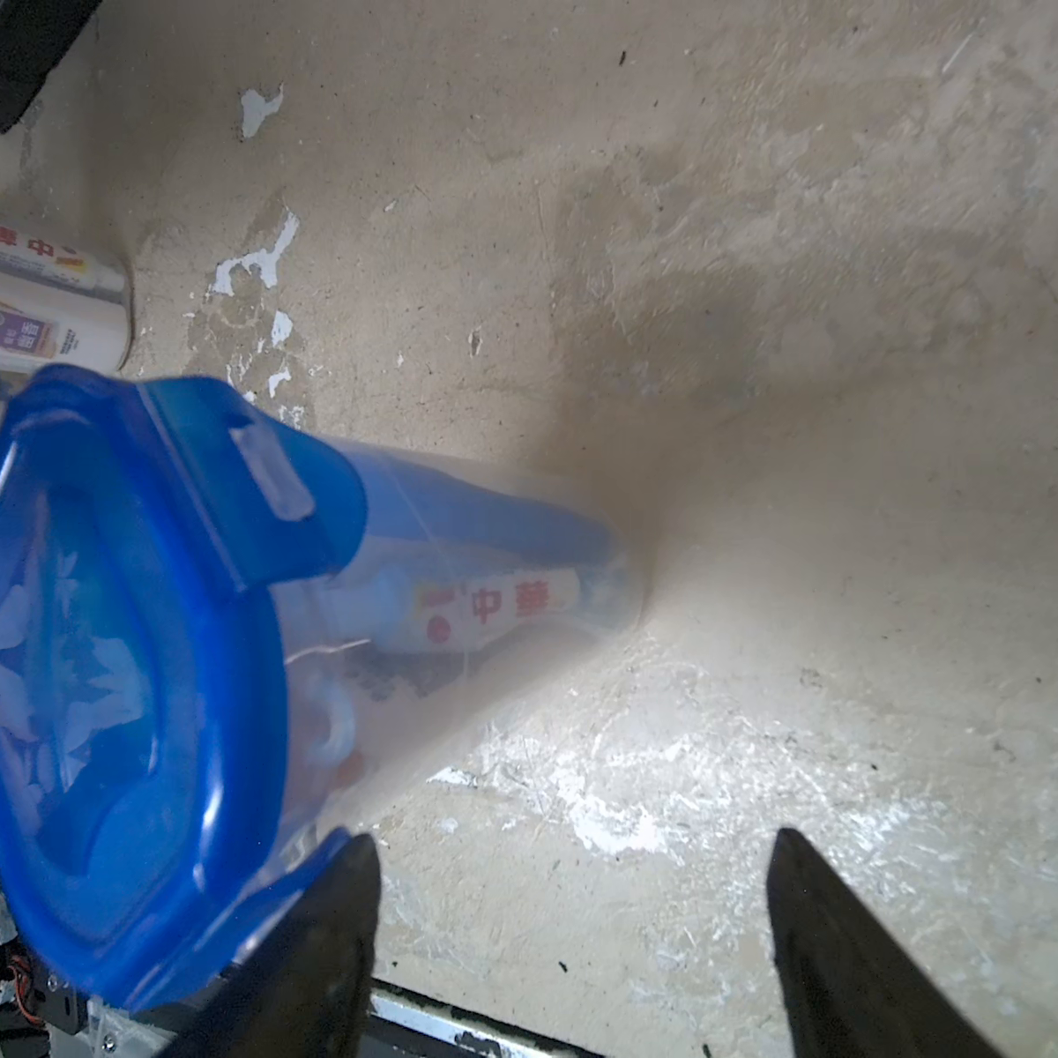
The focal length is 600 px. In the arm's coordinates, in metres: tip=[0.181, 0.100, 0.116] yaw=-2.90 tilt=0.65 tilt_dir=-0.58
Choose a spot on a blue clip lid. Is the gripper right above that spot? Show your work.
Blue clip lid: at (152, 501)
Spot straight below the gripper: (727, 693)
Error right in the picture ≈ -0.036 m
Error up in the picture ≈ 0.054 m
Picture right, in the arm's axes = (cos(yaw), sin(yaw)) = (cos(-2.90), sin(-2.90)) = (-0.971, -0.239)
Picture up, in the arm's axes = (-sin(yaw), cos(yaw)) = (0.239, -0.971)
Move = error right · picture right + error up · picture up = -0.036 · (-0.971, -0.239) + 0.054 · (0.239, -0.971) = (0.048, -0.044) m
Target = tip + move = (0.181, 0.100) + (0.048, -0.044) = (0.229, 0.056) m
Distance to move = √(0.048² + (-0.044)²) = 0.065 m
Lined up (within 0.02 m)? 0.065 ≥ 0.02, so no
